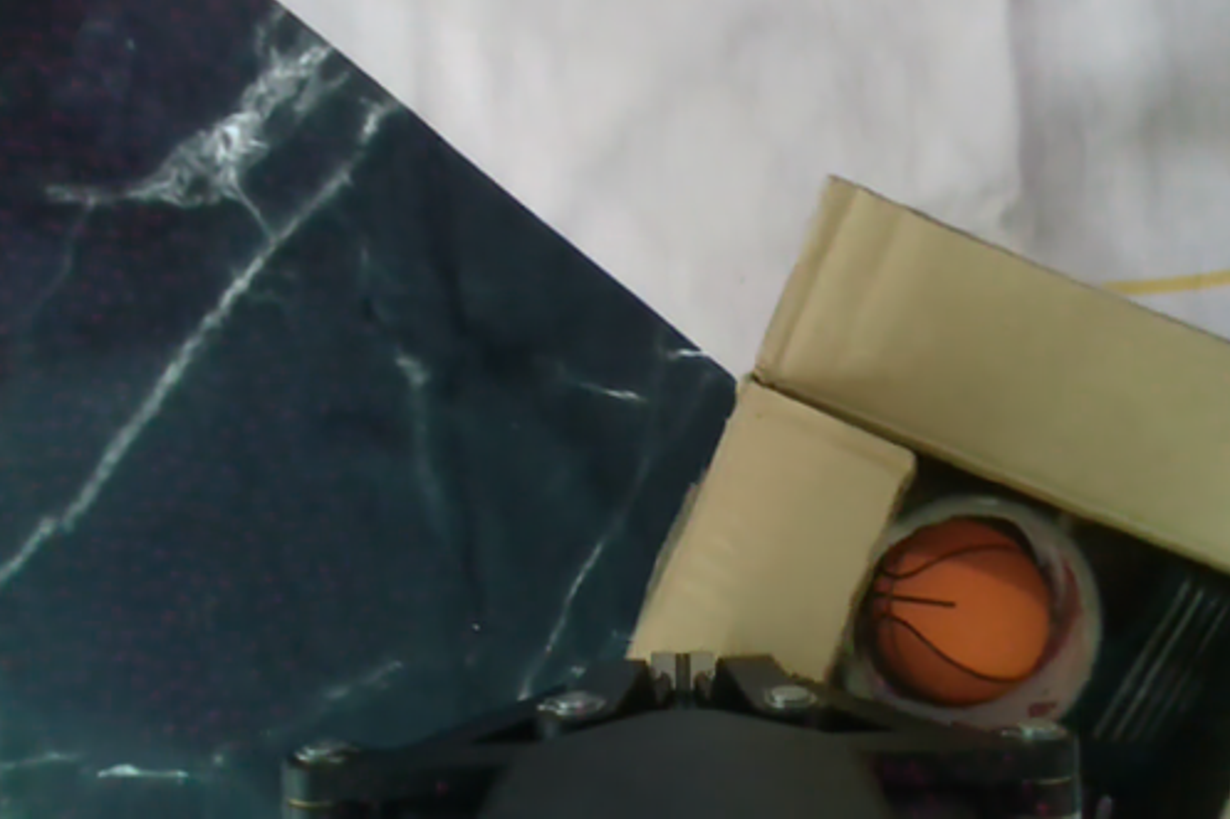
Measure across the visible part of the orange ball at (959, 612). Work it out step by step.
True span ≈ 6.1 cm
Endpoints: (875, 655), (1041, 572)
Apparent span = sqrt((1041 - 875)^2 + (655 - 572)^2) = 186 px
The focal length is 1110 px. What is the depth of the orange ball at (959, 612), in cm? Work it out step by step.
Depth = focal length * true span / apparent span = 1110 * 6.1 / 186 = 36.4 cm
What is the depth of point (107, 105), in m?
0.431
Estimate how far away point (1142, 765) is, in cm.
38.3
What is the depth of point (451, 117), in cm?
42.7
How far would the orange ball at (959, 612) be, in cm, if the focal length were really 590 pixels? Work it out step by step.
Depth = focal length * true span / apparent span = 590 * 6.1 / 186 = 19.3 cm
